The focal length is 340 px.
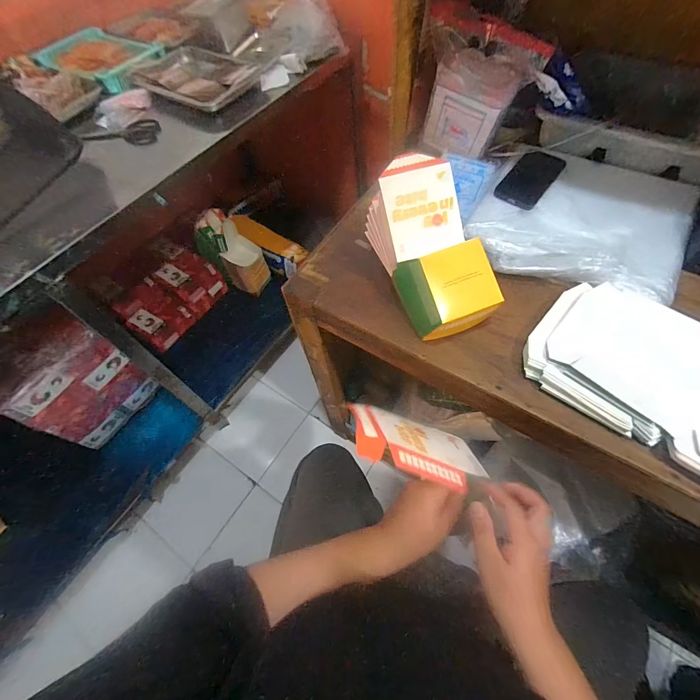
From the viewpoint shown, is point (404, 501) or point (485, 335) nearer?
point (404, 501)

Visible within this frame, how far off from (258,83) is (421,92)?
40.9 centimetres

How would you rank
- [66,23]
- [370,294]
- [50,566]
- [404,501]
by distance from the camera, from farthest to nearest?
[50,566]
[66,23]
[370,294]
[404,501]

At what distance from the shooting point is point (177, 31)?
0.875m

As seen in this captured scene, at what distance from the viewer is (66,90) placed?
726mm

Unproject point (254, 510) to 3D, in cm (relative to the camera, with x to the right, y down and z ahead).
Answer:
(-30.7, 51.7, 110.6)

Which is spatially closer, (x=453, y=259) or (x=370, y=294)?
(x=453, y=259)

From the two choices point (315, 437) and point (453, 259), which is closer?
point (453, 259)

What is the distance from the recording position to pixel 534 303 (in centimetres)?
49.7

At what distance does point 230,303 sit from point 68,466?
707mm

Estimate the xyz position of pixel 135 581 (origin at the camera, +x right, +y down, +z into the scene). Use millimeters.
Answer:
(-704, 760, 1124)

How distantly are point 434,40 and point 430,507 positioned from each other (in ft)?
2.139

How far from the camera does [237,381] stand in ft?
4.065

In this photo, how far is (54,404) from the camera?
89.3cm

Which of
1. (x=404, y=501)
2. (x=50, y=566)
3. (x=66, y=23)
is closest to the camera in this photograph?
(x=404, y=501)

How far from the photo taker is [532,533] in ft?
1.106

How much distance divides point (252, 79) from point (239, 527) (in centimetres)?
119.9

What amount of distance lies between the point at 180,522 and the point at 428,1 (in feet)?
4.427

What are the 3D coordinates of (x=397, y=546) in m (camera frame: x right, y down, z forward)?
(0.051, 0.211, 0.370)

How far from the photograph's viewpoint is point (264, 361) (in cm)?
126.6

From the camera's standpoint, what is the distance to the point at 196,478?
3.702ft

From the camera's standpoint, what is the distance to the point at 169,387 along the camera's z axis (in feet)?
3.669

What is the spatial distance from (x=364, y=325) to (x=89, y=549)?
1205 mm
